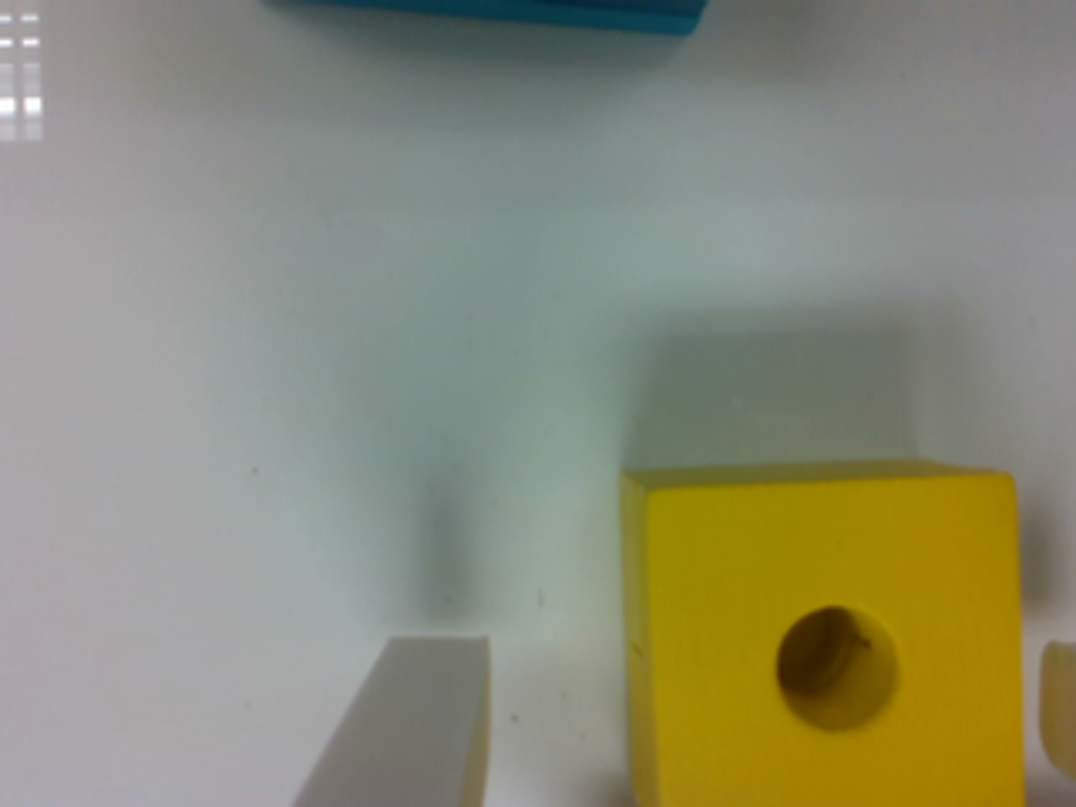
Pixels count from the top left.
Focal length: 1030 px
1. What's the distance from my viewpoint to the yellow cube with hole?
5.7 inches
